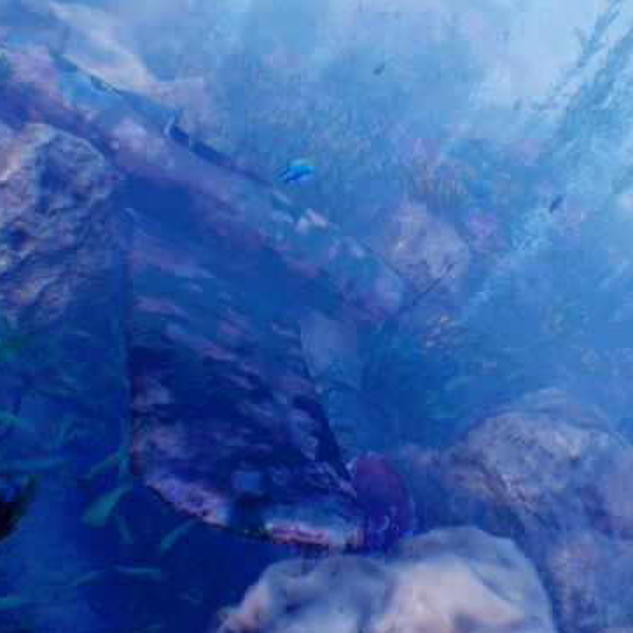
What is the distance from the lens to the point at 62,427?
5.94m

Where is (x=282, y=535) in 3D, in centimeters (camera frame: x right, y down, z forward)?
(-21, 144, 385)

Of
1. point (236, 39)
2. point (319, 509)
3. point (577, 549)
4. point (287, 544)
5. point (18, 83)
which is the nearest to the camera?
point (319, 509)

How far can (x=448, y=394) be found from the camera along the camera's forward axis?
976 centimetres

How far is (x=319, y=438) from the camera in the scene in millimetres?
5388

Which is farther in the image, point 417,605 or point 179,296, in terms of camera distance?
point 179,296

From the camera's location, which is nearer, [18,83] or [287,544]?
[287,544]

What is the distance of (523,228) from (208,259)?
881 centimetres

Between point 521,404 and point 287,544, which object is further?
point 521,404

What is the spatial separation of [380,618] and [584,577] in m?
3.13

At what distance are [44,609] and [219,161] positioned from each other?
658 centimetres

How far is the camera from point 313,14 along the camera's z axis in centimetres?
1887

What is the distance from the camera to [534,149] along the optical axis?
606 inches

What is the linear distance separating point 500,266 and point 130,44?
32.1 feet

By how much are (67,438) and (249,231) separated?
4.14 meters

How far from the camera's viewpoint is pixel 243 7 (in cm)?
1851

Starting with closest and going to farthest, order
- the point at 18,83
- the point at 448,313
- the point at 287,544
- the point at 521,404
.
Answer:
the point at 287,544
the point at 18,83
the point at 521,404
the point at 448,313

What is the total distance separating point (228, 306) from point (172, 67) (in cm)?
884

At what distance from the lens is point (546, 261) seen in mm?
13615

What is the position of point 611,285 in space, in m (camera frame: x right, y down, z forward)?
(8.15, -0.88, 14.84)

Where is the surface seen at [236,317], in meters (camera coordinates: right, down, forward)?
(-1.05, -0.02, 7.67)

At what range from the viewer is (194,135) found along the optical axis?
8.56 m

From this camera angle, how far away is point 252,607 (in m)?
5.44
